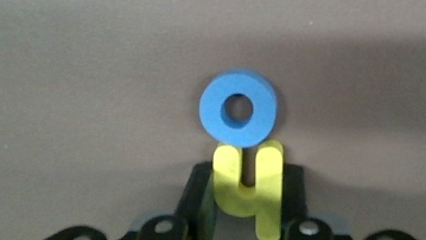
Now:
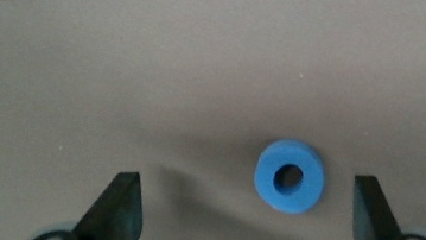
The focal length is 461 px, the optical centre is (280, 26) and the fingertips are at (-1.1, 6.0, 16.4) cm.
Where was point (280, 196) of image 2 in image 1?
[232, 127]
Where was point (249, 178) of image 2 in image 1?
[194, 113]
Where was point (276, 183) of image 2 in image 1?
[224, 115]
